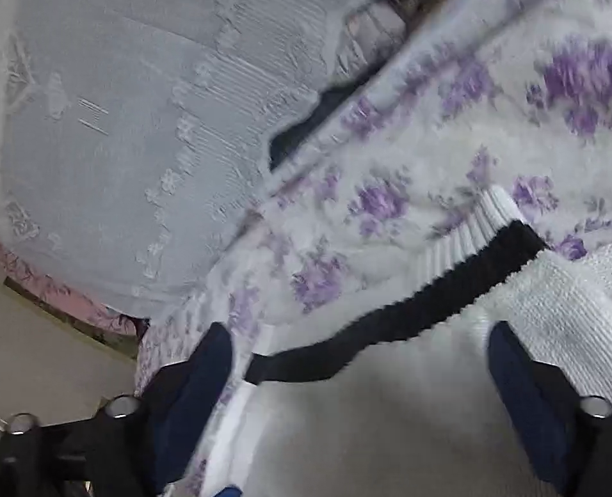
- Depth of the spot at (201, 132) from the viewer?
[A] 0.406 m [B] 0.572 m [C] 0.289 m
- B
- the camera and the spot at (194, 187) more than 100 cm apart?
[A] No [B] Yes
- A
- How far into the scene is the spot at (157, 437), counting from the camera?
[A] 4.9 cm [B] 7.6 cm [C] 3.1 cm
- B
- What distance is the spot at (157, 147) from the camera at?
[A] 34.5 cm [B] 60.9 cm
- B
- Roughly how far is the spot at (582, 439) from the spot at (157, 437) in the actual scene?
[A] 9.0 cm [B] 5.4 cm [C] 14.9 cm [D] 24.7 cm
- A
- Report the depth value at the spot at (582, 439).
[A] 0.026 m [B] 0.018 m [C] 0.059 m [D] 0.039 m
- C
